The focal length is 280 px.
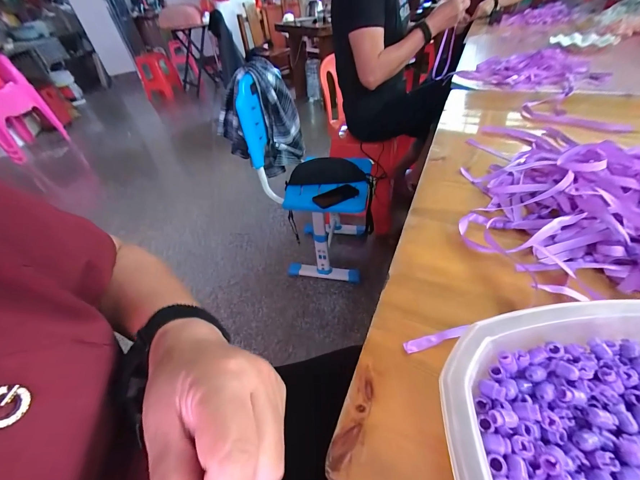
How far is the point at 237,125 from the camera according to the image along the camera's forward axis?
100.3cm

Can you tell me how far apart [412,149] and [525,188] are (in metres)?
1.30

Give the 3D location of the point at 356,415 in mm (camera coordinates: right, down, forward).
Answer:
(27, 127, 201)

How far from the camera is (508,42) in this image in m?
1.08

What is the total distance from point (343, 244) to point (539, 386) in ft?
4.19

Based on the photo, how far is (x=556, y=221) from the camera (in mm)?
294

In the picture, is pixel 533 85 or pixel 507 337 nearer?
pixel 507 337

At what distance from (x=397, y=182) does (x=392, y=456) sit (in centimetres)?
129.4

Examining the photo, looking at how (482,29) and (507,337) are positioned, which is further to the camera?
(482,29)

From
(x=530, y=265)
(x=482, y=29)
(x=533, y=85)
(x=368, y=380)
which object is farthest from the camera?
(x=482, y=29)

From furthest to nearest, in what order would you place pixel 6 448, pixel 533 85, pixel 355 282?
pixel 355 282
pixel 533 85
pixel 6 448

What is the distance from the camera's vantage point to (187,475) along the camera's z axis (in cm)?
12.0

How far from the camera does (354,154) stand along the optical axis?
4.090ft

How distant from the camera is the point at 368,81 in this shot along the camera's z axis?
0.92m

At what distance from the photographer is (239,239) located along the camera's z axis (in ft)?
5.13

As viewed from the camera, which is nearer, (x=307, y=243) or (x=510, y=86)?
(x=510, y=86)

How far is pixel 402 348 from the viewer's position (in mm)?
235

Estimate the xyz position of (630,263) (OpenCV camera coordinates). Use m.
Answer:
(0.291, 0.022, 0.260)

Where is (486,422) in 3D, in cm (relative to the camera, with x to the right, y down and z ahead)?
(8.6, 9.4, 14.3)

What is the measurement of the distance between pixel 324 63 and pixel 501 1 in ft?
3.79

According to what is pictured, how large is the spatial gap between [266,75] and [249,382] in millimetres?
1043

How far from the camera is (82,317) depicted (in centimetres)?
19.7

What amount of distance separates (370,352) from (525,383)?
107mm
